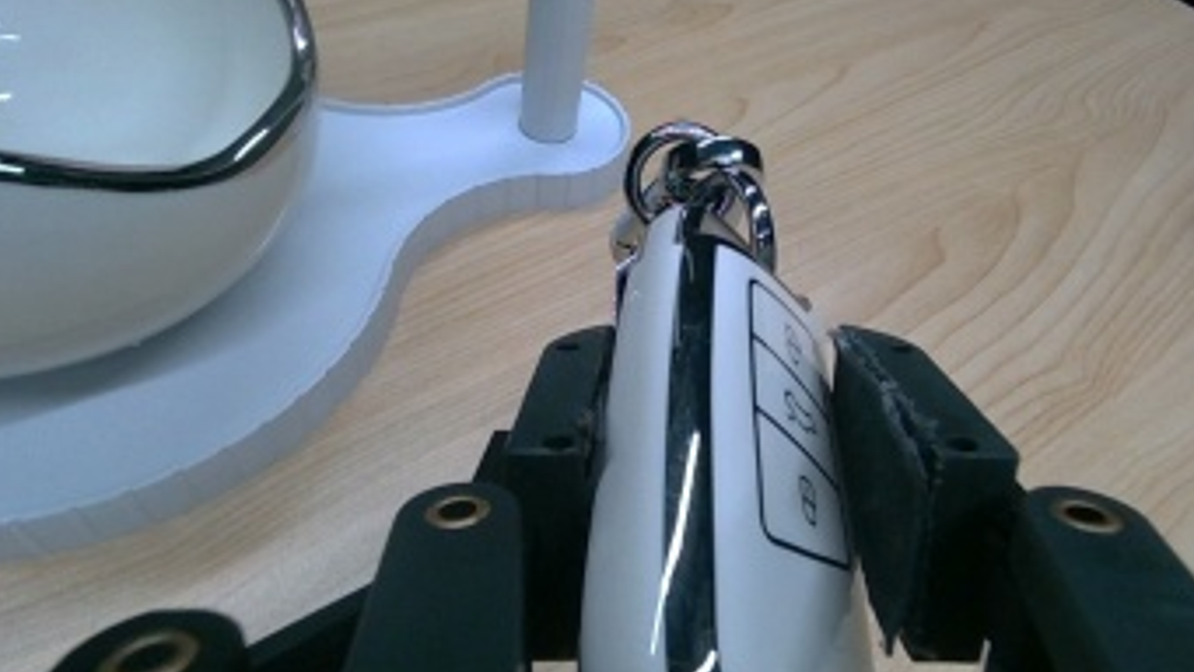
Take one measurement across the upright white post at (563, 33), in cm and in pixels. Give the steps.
Real size ≈ 1.9 cm
Edges: (526, 31), (589, 36)
Apparent size = √((589 − 526)² + (36 − 31)²) = 63 px
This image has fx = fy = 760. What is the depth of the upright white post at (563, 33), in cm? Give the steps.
Distance from the camera = focal length × real size ÷ apparent size = 760 × 1.9 ÷ 63 = 22.9 cm
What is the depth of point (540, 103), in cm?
25.0
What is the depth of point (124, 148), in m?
0.210
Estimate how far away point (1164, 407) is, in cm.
25.1
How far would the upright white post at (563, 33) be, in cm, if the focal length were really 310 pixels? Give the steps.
Distance from the camera = focal length × real size ÷ apparent size = 310 × 1.9 ÷ 63 = 9.3 cm
